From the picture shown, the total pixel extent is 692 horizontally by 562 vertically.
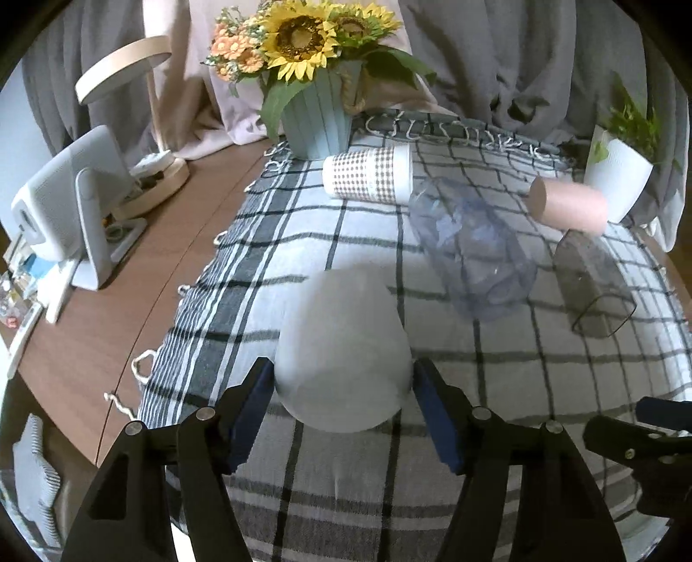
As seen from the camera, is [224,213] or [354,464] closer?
[354,464]

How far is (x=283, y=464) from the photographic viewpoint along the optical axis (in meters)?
0.131

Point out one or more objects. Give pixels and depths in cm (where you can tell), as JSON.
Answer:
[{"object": "pink cup", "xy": [571, 205]}, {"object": "white frosted cup", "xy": [341, 355], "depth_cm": 10.1}, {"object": "checked cloth", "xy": [302, 497], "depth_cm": 11.8}, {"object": "clear blue bottle", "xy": [472, 247]}, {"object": "sunflower pot", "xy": [317, 117], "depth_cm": 30.9}, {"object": "dotted paper cup", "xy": [368, 173], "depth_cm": 24.5}]

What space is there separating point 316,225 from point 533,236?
0.248 meters

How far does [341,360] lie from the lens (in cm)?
10.0

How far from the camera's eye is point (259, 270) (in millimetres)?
228

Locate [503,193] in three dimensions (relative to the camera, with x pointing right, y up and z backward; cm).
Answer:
(22.3, 13.9, -30.3)

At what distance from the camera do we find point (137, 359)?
0.178 m

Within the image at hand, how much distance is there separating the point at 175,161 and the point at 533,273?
57.0 centimetres

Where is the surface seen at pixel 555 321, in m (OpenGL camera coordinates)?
(0.187, -0.025, -0.177)

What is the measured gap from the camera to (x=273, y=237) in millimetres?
254

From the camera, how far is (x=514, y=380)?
0.501ft

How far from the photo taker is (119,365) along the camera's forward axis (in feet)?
0.576

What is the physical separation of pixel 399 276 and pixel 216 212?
0.822ft

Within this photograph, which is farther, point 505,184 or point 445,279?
point 505,184

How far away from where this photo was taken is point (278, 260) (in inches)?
9.21

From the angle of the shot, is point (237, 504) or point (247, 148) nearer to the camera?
point (237, 504)

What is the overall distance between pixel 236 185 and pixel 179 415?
0.327 metres
